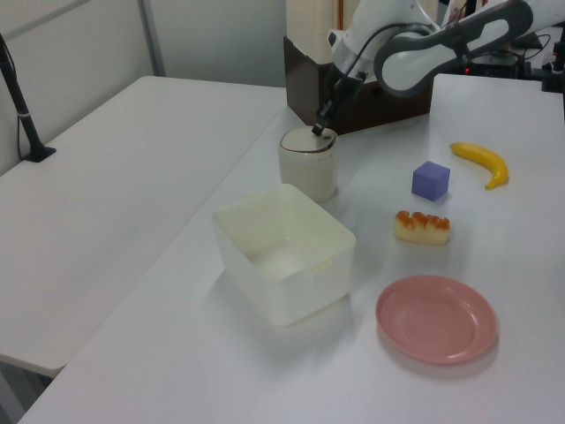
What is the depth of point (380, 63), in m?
0.932
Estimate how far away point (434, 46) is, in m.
0.880
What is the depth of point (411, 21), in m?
0.966
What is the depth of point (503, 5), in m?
0.827
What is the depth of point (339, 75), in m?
1.067
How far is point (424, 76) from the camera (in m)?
0.910
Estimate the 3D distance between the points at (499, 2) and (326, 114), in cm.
38.7
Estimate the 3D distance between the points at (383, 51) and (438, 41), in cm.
9.5
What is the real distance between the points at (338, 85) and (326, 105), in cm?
5.2
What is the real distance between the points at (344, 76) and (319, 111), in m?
0.087
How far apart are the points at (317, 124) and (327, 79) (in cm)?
11.8
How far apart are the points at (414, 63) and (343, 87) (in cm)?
20.4
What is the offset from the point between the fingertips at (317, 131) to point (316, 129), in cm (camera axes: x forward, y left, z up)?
-1.7, 0.3, 0.1
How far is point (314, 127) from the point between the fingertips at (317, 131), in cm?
2.2
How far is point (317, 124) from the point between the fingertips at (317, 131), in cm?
2.9
